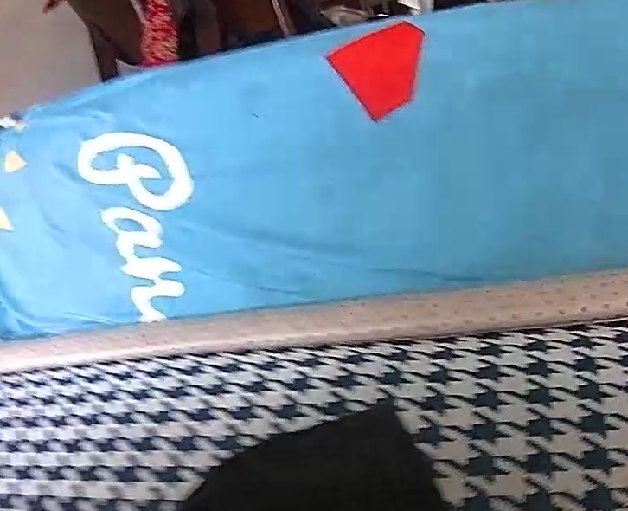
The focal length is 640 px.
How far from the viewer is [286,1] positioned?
1446 millimetres

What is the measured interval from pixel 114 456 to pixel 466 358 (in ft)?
0.649

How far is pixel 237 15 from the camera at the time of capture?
1.521m

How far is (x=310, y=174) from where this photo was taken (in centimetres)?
40.0

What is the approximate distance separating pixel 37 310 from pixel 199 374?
0.175 m

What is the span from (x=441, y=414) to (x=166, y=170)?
0.243 metres

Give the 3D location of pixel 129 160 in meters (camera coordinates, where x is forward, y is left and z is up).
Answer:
(0.430, 0.125, 0.068)

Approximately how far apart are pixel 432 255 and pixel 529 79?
123 mm

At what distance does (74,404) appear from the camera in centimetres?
38.7

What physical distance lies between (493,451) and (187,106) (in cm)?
28.8

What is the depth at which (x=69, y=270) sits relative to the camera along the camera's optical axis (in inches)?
18.00

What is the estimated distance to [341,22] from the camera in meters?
1.539

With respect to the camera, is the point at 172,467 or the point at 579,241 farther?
the point at 579,241

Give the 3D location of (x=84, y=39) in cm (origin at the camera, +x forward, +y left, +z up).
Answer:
(196.6, 73.3, 74.4)

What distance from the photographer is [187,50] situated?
155.5 centimetres

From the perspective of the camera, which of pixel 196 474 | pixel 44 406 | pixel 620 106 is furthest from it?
pixel 44 406

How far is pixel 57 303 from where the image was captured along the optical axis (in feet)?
1.522

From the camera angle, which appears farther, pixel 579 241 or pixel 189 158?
pixel 189 158

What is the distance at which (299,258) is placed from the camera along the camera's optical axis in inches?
16.15

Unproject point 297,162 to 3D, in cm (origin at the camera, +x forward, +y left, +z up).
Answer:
(40.1, 0.9, 5.8)

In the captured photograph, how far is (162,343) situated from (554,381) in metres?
0.249

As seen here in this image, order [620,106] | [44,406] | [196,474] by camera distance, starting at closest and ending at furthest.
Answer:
[196,474], [620,106], [44,406]

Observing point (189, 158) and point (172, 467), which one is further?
point (189, 158)
